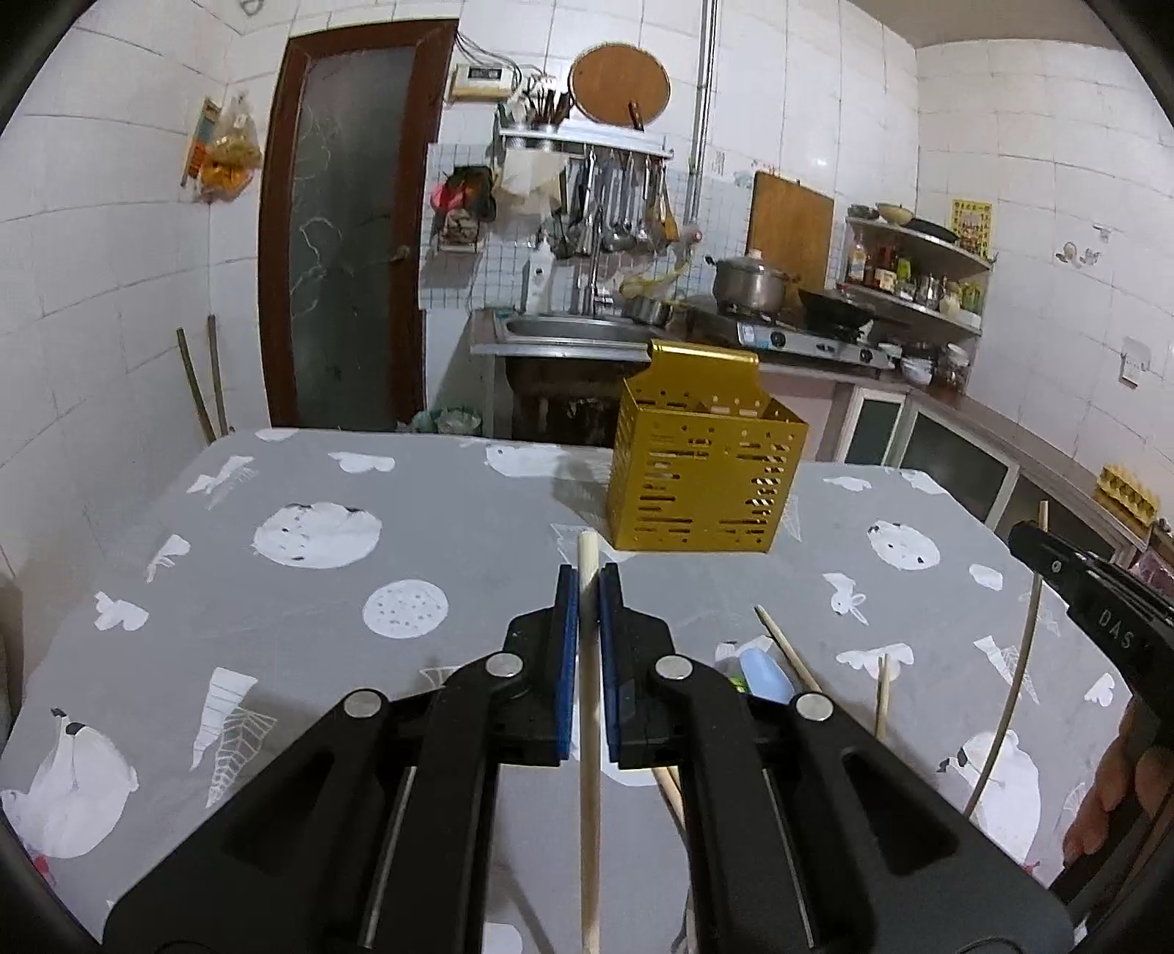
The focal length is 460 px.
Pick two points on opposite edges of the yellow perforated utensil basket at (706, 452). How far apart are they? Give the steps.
True size ≈ 18.5 cm
Opposite edges: (695, 551), (723, 348)
Size in the image = √((723 − 695)² + (551 − 348)²) = 205 px
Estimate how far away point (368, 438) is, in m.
0.502
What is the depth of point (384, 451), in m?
0.483
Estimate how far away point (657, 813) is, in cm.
18.1
